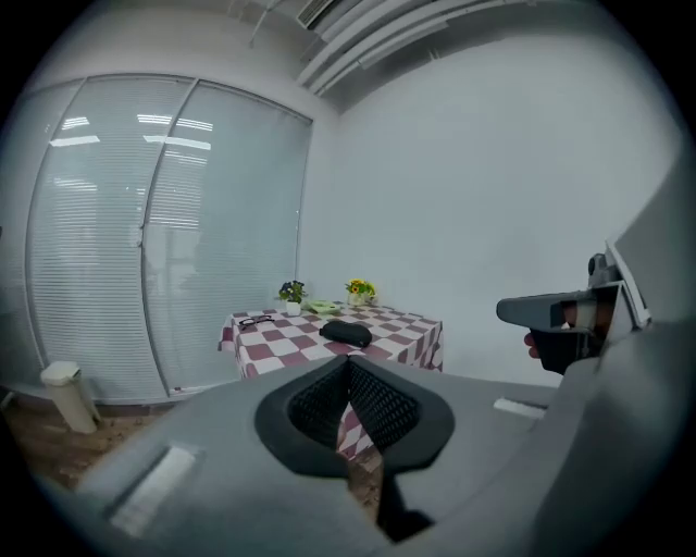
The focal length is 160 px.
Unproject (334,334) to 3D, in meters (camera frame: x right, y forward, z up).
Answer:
(-0.043, 0.488, -0.175)

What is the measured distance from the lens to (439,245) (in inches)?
29.72

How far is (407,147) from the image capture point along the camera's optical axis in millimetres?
838

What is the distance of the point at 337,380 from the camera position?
0.299 ft

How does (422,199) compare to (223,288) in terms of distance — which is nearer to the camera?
(422,199)

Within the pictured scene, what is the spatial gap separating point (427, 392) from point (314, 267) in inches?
53.21

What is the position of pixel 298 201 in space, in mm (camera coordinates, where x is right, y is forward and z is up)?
(-397, 1208, 607)

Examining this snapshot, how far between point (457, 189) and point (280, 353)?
39.56 inches

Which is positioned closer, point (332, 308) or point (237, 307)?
point (332, 308)

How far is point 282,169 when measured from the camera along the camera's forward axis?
1.074 meters

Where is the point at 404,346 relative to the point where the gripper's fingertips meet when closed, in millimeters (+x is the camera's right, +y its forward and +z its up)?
(168, 373, -164)

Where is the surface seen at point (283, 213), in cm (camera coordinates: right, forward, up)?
(-49.0, 114.3, 48.4)

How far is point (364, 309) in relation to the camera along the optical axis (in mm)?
887

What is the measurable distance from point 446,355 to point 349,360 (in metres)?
0.859

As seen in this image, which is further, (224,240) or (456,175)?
(224,240)

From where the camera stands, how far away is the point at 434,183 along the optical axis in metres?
0.750

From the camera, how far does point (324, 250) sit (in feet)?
4.376

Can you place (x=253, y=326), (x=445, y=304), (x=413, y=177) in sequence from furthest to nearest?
1. (x=413, y=177)
2. (x=445, y=304)
3. (x=253, y=326)

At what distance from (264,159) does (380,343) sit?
4.516 feet

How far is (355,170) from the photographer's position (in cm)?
112.6

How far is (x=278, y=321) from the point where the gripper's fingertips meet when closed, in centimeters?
60.2

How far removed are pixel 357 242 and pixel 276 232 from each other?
1.953 feet

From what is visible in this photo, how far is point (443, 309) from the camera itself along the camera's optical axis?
2.433 feet

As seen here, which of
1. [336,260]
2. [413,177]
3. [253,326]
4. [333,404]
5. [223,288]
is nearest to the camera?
[333,404]

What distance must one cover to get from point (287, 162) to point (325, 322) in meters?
1.233

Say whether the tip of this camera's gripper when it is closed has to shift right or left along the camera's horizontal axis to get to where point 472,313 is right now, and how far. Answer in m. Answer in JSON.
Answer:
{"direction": "right", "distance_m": 0.565}

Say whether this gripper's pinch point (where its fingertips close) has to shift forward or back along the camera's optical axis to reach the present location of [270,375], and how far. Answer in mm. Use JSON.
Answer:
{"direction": "back", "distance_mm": 33}
